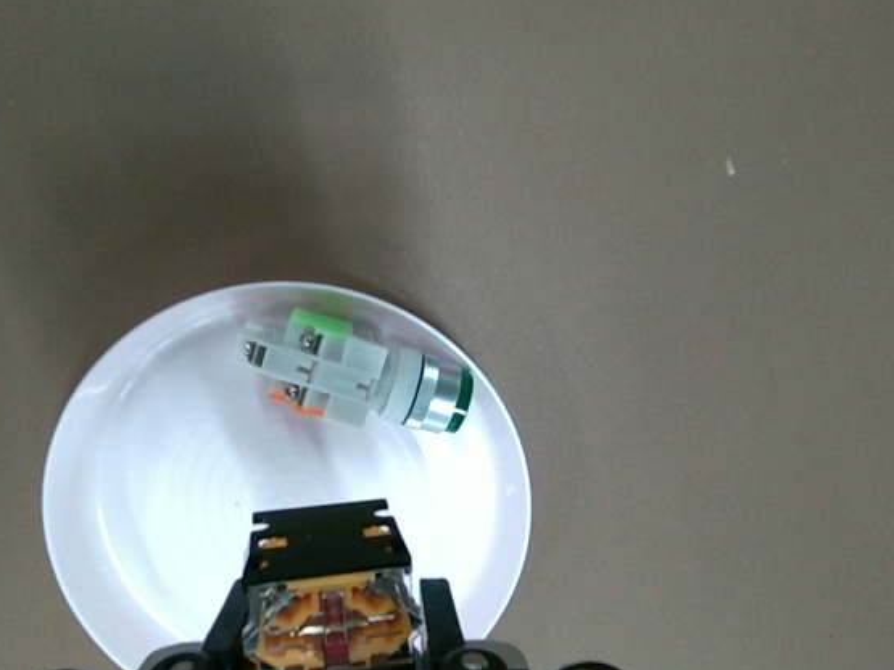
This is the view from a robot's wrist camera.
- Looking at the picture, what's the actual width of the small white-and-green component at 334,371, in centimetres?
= 3.2
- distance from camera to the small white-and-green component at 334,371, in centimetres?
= 20.4
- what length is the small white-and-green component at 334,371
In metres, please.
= 0.079
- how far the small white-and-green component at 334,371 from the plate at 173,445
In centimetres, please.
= 8.2
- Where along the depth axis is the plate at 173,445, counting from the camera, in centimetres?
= 24.3
